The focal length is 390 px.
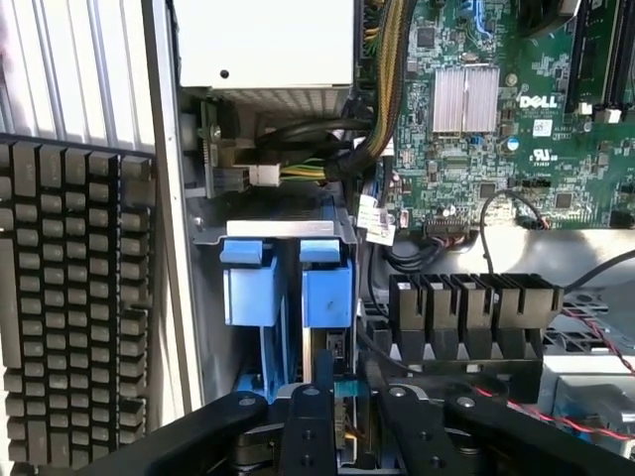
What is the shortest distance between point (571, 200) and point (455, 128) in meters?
0.109

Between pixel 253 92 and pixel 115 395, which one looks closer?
pixel 253 92

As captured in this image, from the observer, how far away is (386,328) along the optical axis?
0.801ft

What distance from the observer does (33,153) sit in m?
0.283

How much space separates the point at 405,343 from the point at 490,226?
12.7 cm

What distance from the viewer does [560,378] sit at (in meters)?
0.238

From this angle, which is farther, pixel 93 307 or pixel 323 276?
pixel 93 307

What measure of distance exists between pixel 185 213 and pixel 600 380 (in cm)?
25.9

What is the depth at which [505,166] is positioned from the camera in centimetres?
28.9

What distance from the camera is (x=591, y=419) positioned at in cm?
20.1

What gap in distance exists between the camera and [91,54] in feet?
0.981

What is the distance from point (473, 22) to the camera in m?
0.266

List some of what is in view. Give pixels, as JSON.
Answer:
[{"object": "disk", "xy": [327, 351]}]

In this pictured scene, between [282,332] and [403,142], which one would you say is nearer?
[282,332]

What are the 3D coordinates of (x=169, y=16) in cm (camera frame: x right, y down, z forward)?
(-5.2, -7.9, 13.5)

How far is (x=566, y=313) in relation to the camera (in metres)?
0.295

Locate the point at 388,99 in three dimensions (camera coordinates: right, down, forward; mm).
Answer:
(38, -76, 208)

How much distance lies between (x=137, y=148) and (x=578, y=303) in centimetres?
38.0
